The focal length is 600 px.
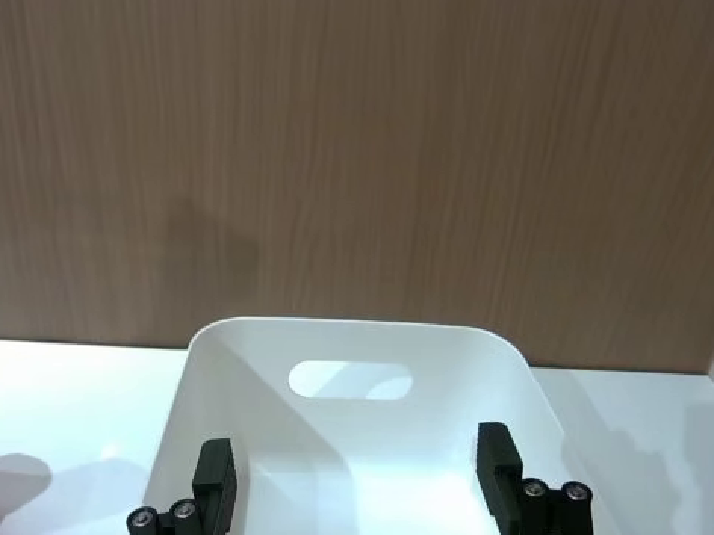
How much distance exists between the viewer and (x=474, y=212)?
468 mm

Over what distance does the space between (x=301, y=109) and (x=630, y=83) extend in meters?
0.233

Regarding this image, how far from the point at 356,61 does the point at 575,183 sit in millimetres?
191

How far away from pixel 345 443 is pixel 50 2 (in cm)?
35.3

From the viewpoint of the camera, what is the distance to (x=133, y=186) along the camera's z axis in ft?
1.467

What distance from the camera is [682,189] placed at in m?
0.463

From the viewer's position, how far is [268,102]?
421 millimetres

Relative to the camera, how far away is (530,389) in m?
0.339

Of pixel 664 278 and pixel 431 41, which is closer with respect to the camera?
pixel 431 41

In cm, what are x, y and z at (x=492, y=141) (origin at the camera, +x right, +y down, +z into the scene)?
(9.9, -9.3, 44.0)

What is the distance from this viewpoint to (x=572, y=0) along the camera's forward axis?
39.4 cm

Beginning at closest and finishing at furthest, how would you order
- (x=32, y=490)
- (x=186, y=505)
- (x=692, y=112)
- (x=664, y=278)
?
1. (x=186, y=505)
2. (x=32, y=490)
3. (x=692, y=112)
4. (x=664, y=278)

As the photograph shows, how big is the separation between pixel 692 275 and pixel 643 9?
225 millimetres

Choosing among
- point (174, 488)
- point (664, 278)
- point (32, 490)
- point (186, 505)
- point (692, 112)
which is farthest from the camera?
point (664, 278)

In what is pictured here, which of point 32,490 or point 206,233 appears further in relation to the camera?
point 206,233

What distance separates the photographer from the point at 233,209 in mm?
460

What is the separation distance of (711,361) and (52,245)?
580mm

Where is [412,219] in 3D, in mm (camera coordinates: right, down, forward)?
(43, -37, 469)

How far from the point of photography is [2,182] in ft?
1.442

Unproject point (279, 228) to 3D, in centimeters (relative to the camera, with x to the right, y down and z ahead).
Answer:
(-6.2, -3.1, 47.0)

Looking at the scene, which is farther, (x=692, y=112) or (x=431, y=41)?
(x=692, y=112)

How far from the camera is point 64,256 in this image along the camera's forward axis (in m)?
0.473

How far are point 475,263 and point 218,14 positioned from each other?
27.0 cm
